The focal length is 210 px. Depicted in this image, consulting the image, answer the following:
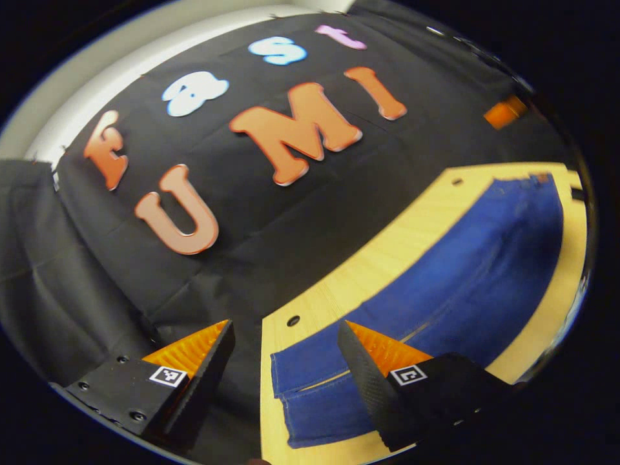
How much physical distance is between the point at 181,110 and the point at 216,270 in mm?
679

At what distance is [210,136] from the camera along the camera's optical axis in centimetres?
54.0

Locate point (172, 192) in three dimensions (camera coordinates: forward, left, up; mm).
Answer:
(567, 455, 159)

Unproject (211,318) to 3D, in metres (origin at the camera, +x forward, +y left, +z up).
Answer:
(0.676, 0.376, -0.386)

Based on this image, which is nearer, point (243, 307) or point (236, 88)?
point (236, 88)

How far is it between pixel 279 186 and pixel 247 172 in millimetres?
116

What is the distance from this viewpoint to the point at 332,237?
68.2 centimetres

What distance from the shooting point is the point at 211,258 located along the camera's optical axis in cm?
66.3

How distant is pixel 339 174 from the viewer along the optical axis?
0.635 m

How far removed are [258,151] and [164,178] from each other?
340 millimetres

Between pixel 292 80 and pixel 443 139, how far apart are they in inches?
23.76

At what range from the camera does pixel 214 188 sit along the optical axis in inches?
23.32

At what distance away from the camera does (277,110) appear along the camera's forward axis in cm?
54.4

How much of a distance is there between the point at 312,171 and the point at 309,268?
369mm

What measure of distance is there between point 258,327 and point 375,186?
736 millimetres

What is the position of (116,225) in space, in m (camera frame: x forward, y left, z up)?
(0.548, 0.756, 0.037)

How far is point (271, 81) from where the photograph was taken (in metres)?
0.512

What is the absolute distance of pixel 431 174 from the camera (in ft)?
2.259

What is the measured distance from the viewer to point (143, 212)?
1.863 ft
